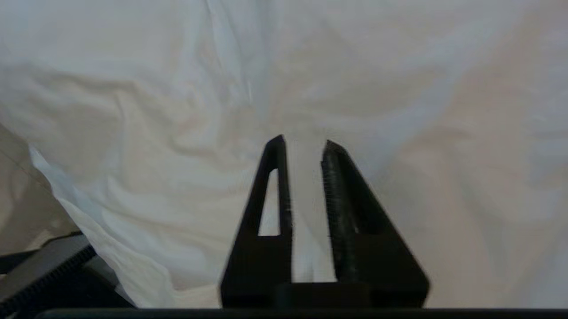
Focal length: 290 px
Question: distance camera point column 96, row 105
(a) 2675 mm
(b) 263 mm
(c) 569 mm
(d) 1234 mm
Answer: (b) 263 mm

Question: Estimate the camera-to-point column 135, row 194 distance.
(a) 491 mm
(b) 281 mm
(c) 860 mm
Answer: (b) 281 mm

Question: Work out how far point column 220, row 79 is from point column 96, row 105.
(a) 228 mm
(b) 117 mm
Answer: (b) 117 mm

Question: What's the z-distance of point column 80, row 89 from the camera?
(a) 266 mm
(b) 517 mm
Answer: (a) 266 mm

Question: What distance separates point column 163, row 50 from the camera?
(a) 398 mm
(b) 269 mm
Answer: (b) 269 mm

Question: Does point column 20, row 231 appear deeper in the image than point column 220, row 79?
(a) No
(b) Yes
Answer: (b) Yes

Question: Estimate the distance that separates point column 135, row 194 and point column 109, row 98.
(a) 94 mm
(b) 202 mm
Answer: (a) 94 mm

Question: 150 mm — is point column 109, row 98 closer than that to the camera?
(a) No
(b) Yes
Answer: (a) No

